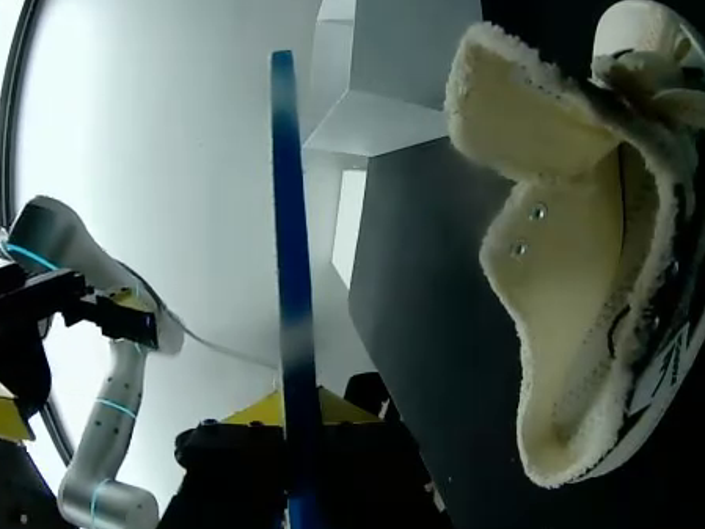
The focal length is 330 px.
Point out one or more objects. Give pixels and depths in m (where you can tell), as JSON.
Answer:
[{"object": "insole", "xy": [288, 261], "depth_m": 0.095}, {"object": "shoe", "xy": [602, 261]}]

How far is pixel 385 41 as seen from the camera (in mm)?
251

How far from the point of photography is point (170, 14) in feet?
3.528

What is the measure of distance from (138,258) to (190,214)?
0.370m

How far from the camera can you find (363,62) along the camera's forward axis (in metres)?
0.251

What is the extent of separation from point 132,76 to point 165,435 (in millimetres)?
2175

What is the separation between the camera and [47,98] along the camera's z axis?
1.016 m

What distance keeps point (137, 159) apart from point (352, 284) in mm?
1278

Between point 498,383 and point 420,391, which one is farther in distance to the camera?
point 420,391

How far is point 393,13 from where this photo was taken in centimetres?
24.6

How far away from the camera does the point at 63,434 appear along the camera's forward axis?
1.563 metres

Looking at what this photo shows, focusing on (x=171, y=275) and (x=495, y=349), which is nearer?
(x=495, y=349)

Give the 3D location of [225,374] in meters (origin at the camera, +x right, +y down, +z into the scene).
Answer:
(-0.713, 0.630, 1.711)

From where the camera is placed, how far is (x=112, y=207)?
4.305ft

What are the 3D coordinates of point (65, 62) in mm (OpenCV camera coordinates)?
(-1449, -1116, 984)

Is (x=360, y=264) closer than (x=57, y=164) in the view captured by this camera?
Yes

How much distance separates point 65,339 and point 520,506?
2.248 meters

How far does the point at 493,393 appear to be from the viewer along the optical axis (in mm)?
253
